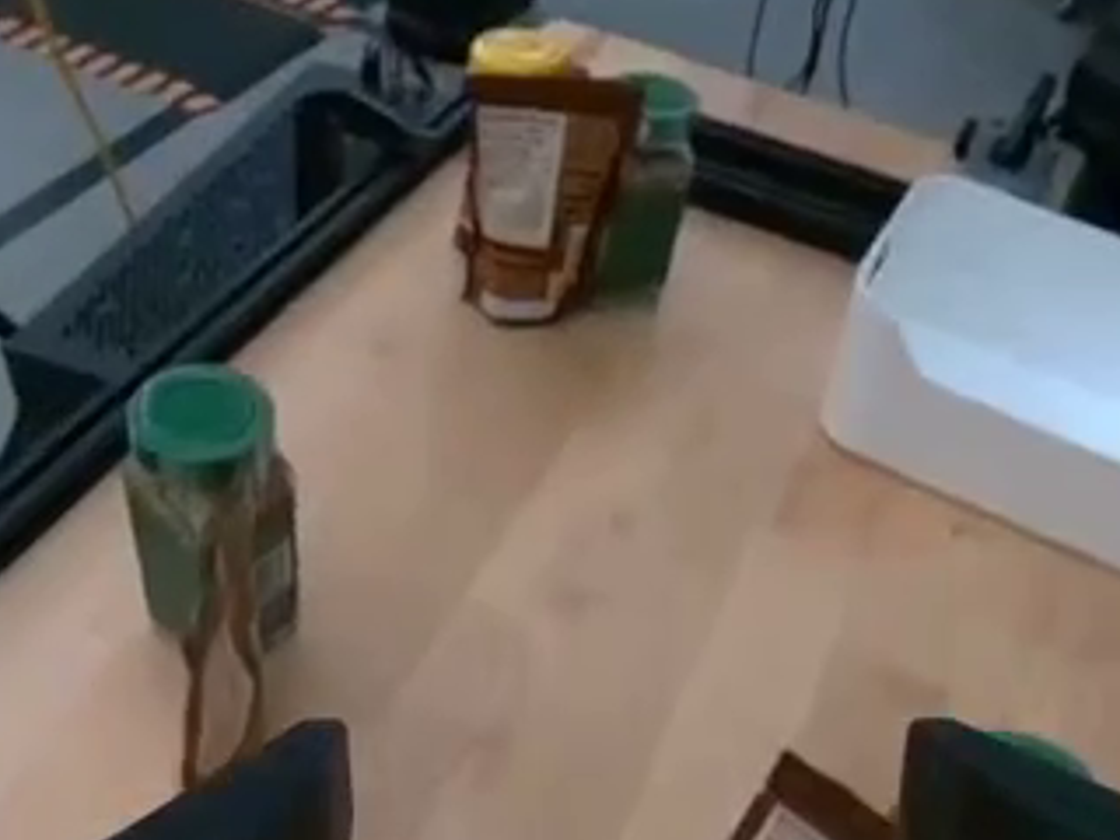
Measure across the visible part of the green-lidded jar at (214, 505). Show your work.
Actual size ~ 5.2 cm
Edge pixels: (129, 510), (293, 502)
Size in the image = sqrt((293 - 129)**2 + (510 - 502)**2) = 164 px
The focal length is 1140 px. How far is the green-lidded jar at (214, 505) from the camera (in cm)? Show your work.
Distance from the camera = focal length * actual size / size in the image = 1140 * 5.2 / 164 = 36.1 cm
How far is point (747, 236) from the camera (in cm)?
65.2
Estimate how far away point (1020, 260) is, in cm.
56.1
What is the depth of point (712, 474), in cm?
51.6
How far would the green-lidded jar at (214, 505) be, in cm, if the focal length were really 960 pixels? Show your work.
Distance from the camera = focal length * actual size / size in the image = 960 * 5.2 / 164 = 30.4 cm
